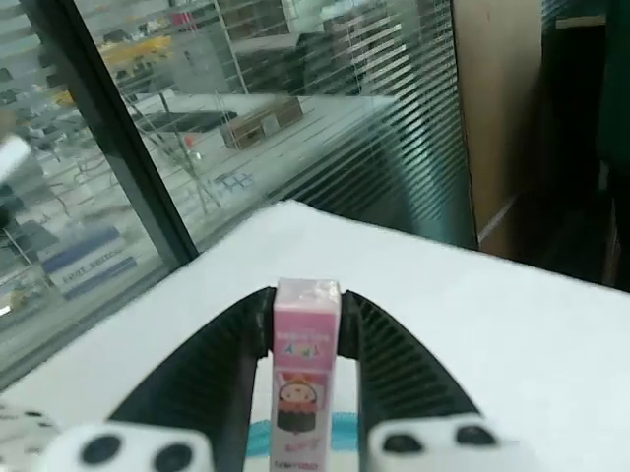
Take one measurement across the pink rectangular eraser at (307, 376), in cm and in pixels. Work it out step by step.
Physical span: about 1.7 cm
Opposite edges: (272, 375), (332, 377)
Span in the image = sqrt((332 - 272)^2 + (377 - 375)^2) = 60 px
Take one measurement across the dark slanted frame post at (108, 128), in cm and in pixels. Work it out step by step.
Physical span: about 5.6 cm
Opposite edges: (94, 136), (130, 117)
Span in the image = sqrt((130 - 94)^2 + (136 - 117)^2) = 41 px
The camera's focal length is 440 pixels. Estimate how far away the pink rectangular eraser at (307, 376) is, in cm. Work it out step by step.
Distance = focal length * physical span / span in the image = 440 * 1.7 / 60 = 12.5 cm
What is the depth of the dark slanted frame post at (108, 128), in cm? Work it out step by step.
Distance = focal length * physical span / span in the image = 440 * 5.6 / 41 = 60.1 cm
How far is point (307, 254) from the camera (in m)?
0.609
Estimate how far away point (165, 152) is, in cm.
67.7
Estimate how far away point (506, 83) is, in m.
1.267
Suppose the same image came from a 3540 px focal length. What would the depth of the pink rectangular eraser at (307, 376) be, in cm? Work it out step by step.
Distance = focal length * physical span / span in the image = 3540 * 1.7 / 60 = 100.3 cm
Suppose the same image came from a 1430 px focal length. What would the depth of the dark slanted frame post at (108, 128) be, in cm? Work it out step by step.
Distance = focal length * physical span / span in the image = 1430 * 5.6 / 41 = 195.3 cm
